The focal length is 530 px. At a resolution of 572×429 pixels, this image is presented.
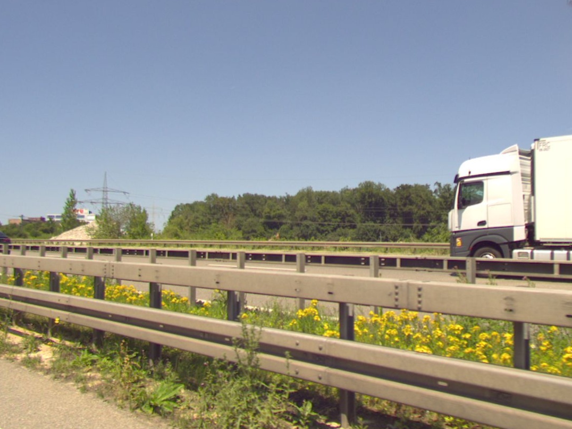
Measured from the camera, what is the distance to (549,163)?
14519 mm

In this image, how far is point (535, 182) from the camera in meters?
14.9

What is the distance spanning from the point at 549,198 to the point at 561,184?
19.2 inches

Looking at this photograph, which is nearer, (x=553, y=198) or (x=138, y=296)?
(x=138, y=296)

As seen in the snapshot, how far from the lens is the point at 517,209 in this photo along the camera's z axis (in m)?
15.2

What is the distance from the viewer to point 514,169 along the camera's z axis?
15348mm

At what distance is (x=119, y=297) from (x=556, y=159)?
1188cm

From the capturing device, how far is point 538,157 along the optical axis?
581 inches

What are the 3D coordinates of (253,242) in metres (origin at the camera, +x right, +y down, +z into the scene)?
(-2.65, 2.36, 45.39)

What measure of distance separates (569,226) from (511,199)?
5.93ft

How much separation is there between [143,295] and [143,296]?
0.59 metres

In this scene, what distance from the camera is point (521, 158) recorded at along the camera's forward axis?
50.0 feet

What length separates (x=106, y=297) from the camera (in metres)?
10.1

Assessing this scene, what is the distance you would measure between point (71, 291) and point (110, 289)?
29.3 inches

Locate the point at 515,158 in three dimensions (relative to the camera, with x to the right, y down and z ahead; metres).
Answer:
(6.92, -1.62, 15.51)

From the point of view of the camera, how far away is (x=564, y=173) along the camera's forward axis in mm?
14243

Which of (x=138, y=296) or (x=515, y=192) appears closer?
(x=138, y=296)

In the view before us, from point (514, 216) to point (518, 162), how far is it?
1571 mm

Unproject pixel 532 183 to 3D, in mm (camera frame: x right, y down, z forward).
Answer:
(7182, -872, 14981)

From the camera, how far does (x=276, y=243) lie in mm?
38172
